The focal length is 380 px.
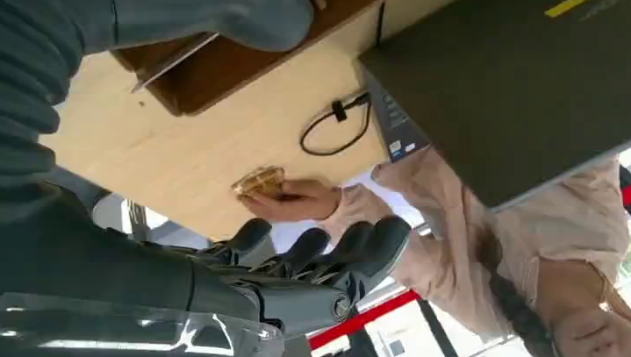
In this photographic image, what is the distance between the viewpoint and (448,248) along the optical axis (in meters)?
0.78

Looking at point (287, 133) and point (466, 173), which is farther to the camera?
point (287, 133)

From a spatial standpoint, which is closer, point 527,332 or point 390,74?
point 390,74

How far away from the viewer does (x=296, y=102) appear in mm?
426

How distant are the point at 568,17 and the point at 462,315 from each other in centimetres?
60.2

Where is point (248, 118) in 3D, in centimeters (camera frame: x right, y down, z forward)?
(-7.3, -6.6, 41.7)

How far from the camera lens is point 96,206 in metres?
1.45

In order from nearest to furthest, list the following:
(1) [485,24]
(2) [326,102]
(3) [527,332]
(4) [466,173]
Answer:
1. (4) [466,173]
2. (1) [485,24]
3. (2) [326,102]
4. (3) [527,332]

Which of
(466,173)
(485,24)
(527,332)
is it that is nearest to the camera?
(466,173)

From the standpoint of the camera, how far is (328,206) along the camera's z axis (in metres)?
0.57

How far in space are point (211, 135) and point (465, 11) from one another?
0.935ft

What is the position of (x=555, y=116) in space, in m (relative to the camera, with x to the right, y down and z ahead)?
(0.150, -0.039, 0.238)

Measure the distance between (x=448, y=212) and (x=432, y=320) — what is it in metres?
2.44

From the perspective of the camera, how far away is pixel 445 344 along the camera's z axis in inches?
111.60

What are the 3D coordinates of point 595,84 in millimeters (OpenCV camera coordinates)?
(178, -60, 241)

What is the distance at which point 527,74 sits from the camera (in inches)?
10.71

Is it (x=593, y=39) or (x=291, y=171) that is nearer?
(x=593, y=39)

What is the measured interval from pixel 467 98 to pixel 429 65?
62 millimetres

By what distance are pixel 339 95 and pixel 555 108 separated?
24.5 cm

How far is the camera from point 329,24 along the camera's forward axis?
0.644ft

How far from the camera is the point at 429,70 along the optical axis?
321mm

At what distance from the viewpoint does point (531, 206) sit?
0.74m

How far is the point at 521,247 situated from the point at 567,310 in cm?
13.1
